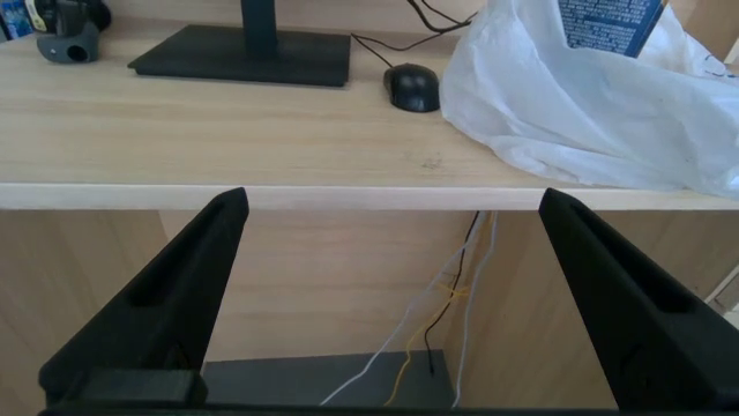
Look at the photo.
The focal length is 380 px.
**Question:** Work out how far the black computer mouse near (412, 86) is from the camera's viewpoint.
**Answer:** 14.6 inches

**Question:** Which is nearer to the camera, would you say: the spot at (356, 52) or the spot at (650, 175)?
**Answer:** the spot at (650, 175)

**Question:** I need to know: is the spot at (77, 65) nearer the camera than the spot at (383, 191) is? (Y/N)
**Answer:** N

